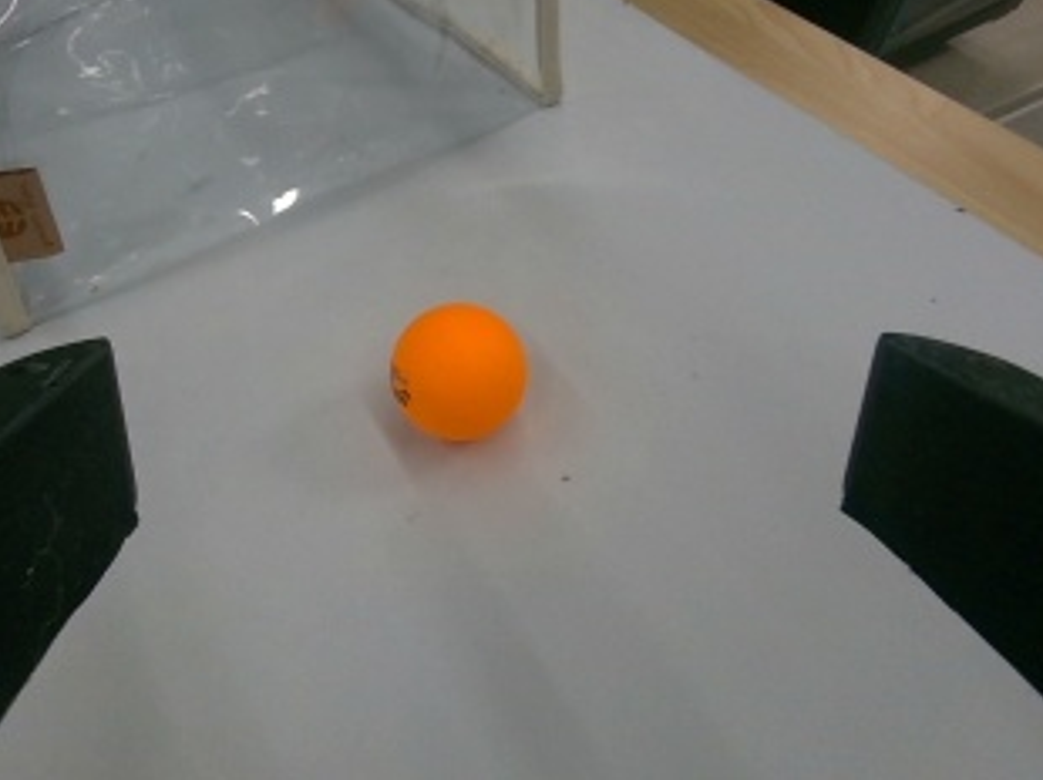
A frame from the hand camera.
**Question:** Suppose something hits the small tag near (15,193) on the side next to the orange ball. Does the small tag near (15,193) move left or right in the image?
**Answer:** Left

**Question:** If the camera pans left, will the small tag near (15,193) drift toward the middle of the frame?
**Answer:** Yes

